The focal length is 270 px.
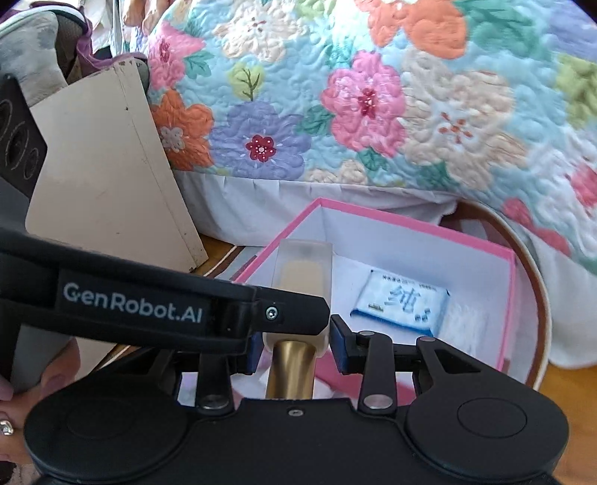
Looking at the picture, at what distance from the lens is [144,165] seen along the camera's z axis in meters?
0.36

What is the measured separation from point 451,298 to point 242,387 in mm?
308

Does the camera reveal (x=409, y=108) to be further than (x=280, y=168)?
No

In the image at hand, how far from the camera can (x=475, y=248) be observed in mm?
299

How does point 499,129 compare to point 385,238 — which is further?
point 385,238

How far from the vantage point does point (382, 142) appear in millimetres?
350

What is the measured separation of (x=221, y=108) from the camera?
1.262 ft

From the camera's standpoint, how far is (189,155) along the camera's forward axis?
0.46 meters

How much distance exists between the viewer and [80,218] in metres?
0.29

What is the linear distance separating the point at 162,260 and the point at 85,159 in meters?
0.22

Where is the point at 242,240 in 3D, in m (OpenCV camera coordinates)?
(-0.104, -0.028, 0.521)

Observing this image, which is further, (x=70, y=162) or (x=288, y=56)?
(x=288, y=56)

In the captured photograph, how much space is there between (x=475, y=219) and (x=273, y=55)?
39.3 cm

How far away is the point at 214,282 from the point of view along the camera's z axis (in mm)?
59

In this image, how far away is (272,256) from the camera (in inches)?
13.83

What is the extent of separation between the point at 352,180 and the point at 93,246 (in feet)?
1.34

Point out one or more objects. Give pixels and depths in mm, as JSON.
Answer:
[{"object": "blue tissue pack", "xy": [401, 302], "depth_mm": 357}, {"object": "box", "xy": [508, 309], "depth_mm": 223}, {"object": "bottle", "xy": [303, 270], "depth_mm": 146}, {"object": "beige board", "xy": [108, 175], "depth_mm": 315}, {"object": "gold cap", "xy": [292, 367], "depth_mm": 116}]

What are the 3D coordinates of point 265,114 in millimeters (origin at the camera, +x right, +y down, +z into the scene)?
(-50, -219, 392)
